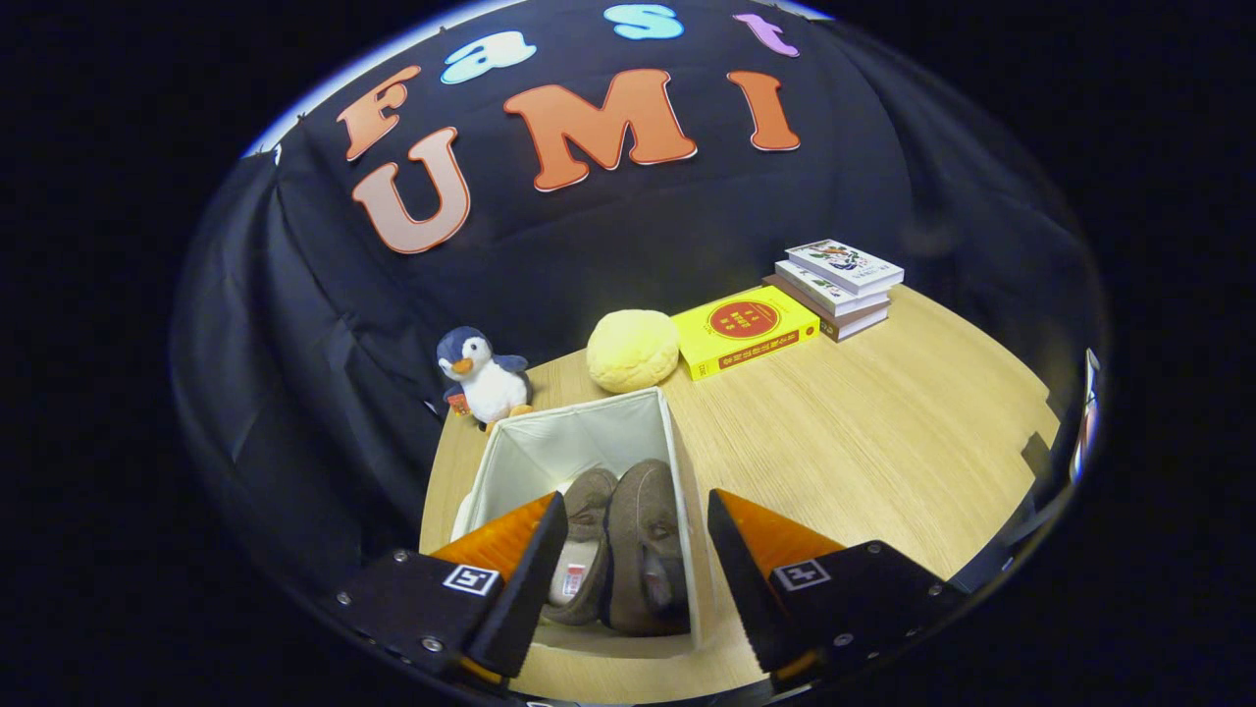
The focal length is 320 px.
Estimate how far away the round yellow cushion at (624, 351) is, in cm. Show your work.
True span: about 15.6 cm
Edges: (585, 351), (679, 351)
Apparent span = 679 - 585 = 94 px
Distance from the camera = focal length * true span / apparent span = 320 * 15.6 / 94 = 53.1 cm
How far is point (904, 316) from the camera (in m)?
0.504
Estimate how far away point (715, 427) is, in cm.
44.4
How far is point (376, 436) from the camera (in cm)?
65.2
